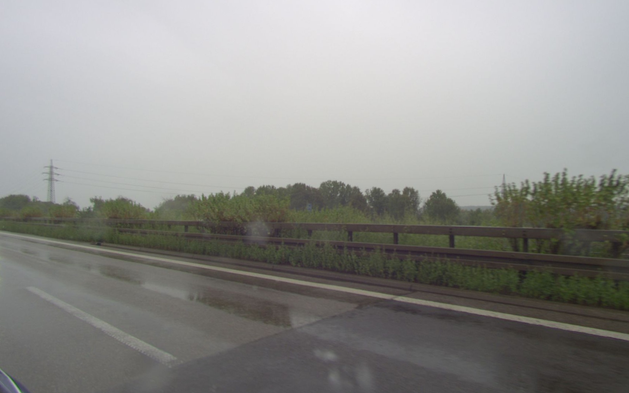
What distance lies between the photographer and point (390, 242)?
890 cm

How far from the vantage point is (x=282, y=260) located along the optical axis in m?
10.2

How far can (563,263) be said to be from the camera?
19.5ft

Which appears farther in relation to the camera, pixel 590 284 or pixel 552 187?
pixel 552 187

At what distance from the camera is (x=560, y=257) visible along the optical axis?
6.00 m

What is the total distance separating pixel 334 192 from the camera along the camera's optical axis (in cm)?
1207

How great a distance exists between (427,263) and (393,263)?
29.6 inches

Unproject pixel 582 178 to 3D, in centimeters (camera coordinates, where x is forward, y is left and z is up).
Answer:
(622, -442, 28)

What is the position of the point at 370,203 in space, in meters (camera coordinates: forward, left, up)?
(9.65, -1.40, -0.17)

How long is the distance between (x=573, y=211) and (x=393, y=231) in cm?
339

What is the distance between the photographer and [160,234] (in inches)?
589

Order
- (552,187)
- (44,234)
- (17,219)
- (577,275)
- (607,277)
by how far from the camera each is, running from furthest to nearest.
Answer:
(17,219) > (44,234) > (552,187) > (577,275) > (607,277)

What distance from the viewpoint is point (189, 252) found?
13.7 m

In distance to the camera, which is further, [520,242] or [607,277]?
[520,242]

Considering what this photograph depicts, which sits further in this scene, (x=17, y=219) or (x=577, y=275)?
(x=17, y=219)

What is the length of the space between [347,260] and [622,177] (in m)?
5.20

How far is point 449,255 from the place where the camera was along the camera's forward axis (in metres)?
7.29

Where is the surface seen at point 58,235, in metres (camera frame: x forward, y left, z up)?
(22.96, 14.74, -2.23)

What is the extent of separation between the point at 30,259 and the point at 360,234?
10906 mm

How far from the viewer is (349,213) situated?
31.8ft

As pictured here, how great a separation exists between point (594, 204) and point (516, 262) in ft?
4.87

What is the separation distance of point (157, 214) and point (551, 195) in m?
15.4

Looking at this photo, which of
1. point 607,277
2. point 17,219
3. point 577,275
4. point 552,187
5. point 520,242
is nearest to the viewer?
point 607,277
